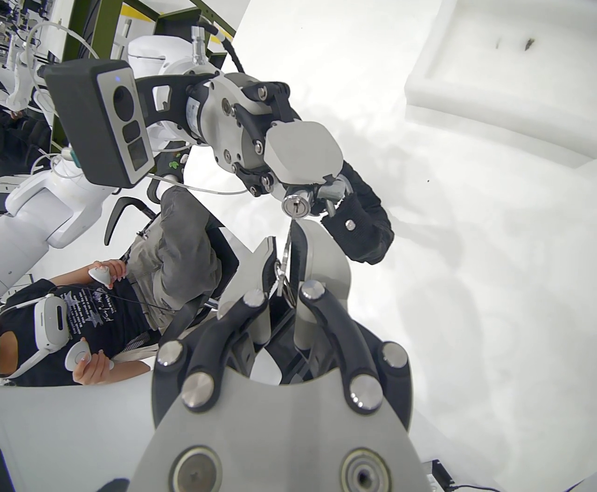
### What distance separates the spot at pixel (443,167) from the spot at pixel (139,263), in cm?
91.3 centimeters or so.

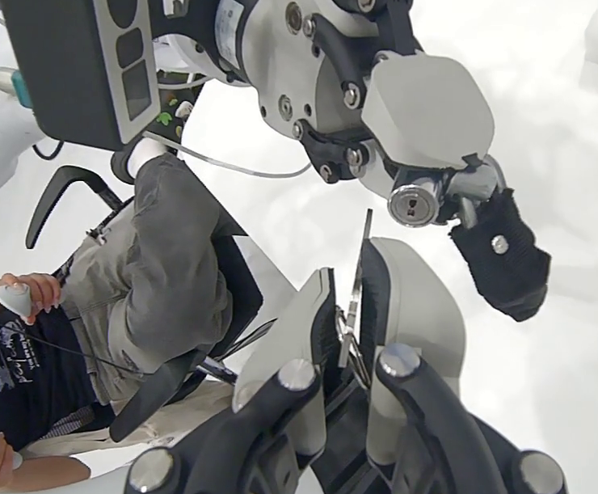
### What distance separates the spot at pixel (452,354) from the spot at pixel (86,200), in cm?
221.7 centimeters or so.

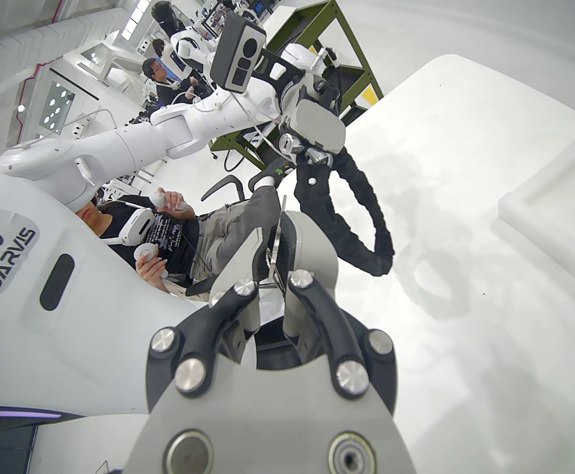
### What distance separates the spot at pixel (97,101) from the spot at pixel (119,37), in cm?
160.5 centimeters or so.

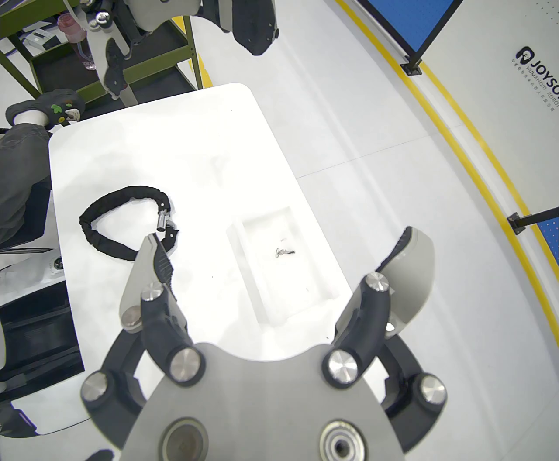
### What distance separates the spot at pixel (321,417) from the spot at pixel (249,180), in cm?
54.1 centimeters or so.

